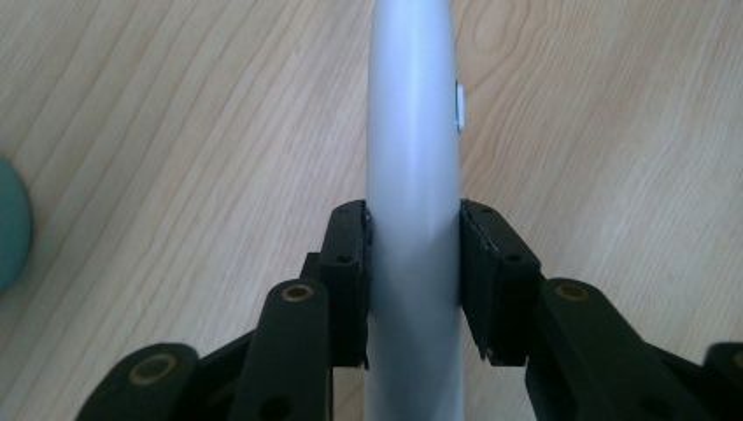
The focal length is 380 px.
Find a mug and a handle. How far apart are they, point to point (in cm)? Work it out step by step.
Mug: pixel (14, 225), depth ≈ 12.0 cm
Handle: pixel (414, 192), depth ≈ 8.9 cm
Offset across the image ≈ 12.4 cm
Depth offset = 12.0 - 8.9 = 3.1 cm
Straight-line distance = √(offset across the image² + depth offset²) = √(12.4² + 3.1²) = 12.8 cm
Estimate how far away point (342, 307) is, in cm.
7.5
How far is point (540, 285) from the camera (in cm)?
7.4
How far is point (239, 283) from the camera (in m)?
0.129
